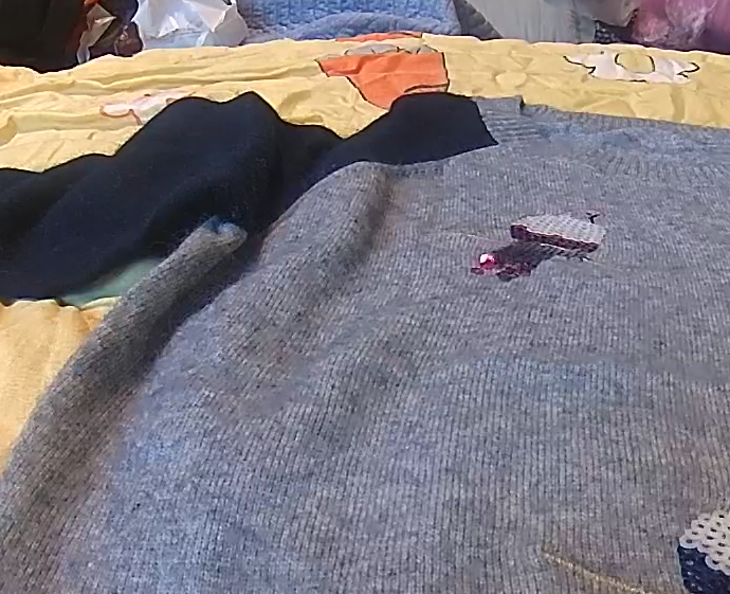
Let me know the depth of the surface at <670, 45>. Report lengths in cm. The camera is 182.0 cm from the surface at <670, 45>.
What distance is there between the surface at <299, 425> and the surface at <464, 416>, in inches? It's about 1.6 in.
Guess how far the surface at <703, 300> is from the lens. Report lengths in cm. The surface at <703, 300> sits about 24.8 cm away.
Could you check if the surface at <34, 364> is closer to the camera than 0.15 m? no
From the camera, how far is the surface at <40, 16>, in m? The camera is 0.748 m from the surface at <40, 16>.
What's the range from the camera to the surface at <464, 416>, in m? Around 0.197 m.
